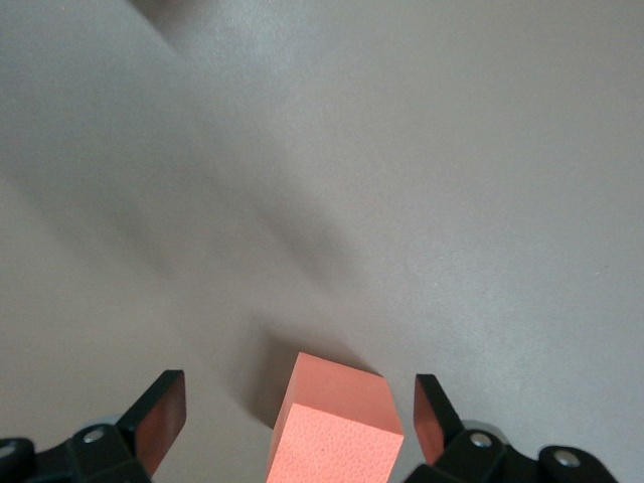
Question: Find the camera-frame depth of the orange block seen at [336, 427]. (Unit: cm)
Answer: It's about 19.3 centimetres away.

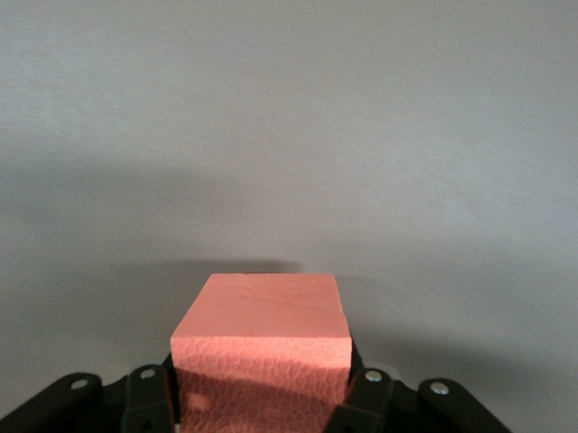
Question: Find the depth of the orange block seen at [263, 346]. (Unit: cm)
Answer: It's about 11.9 centimetres away.

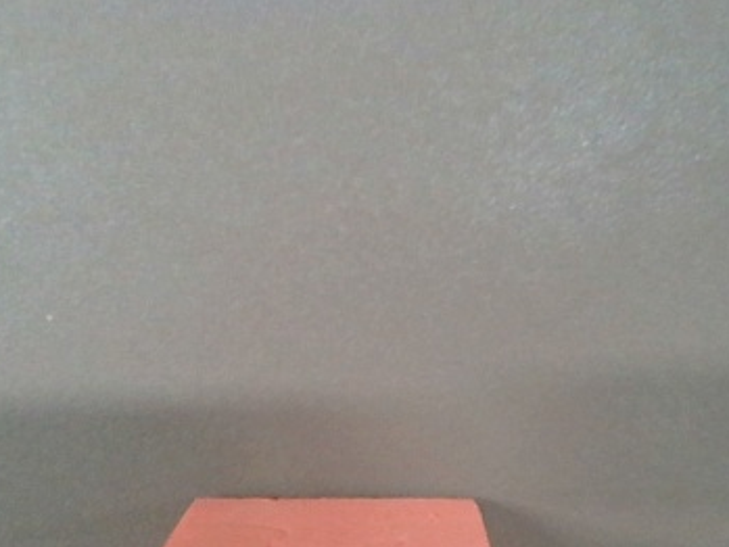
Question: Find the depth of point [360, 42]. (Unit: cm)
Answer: It's about 16.8 centimetres away.

